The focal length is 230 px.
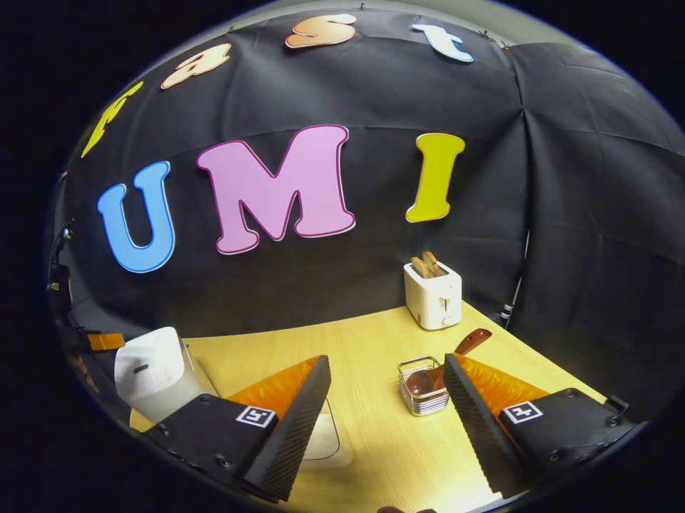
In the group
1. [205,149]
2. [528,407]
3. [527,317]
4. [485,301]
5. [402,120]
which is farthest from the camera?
[485,301]

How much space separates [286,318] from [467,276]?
627 mm

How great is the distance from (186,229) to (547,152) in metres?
1.074

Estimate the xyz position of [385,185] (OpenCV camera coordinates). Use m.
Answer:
(0.106, -0.209, 0.561)

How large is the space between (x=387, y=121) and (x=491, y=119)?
381 millimetres

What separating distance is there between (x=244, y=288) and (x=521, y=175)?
3.126 feet

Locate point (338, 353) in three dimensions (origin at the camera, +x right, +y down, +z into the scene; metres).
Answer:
(-0.018, 0.289, 0.559)

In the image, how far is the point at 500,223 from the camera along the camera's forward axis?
0.624 m

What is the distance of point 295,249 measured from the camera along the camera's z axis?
0.579m

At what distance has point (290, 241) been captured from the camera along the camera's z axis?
22.22 inches

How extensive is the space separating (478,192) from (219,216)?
2.431 feet

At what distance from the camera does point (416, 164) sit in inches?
21.58

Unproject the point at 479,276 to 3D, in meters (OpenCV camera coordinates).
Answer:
(0.478, 0.080, 0.701)

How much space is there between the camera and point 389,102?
0.449 meters

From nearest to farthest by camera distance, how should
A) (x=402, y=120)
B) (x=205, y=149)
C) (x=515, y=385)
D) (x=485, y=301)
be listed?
(x=515, y=385) → (x=205, y=149) → (x=402, y=120) → (x=485, y=301)

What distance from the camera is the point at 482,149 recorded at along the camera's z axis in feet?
1.811

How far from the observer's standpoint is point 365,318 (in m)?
0.713

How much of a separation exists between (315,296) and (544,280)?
74.6cm

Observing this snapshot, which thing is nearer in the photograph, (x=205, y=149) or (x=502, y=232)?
(x=205, y=149)

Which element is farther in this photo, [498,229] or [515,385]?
[498,229]

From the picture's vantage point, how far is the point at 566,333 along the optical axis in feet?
1.435

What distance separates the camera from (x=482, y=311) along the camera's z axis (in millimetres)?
738

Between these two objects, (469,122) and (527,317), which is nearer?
(469,122)
